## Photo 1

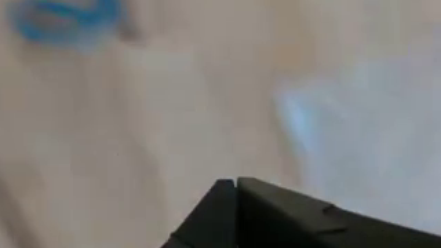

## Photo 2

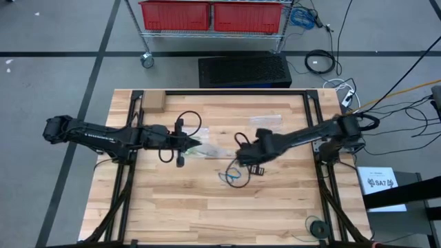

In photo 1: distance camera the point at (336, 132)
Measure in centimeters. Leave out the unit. 23.7
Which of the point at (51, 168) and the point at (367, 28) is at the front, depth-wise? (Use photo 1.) point at (51, 168)
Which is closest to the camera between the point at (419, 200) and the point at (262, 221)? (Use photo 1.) point at (262, 221)
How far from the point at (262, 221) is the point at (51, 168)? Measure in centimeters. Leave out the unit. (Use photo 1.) 13.3
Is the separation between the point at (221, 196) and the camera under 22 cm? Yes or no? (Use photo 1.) Yes
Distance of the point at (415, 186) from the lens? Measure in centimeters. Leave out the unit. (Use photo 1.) 26.6
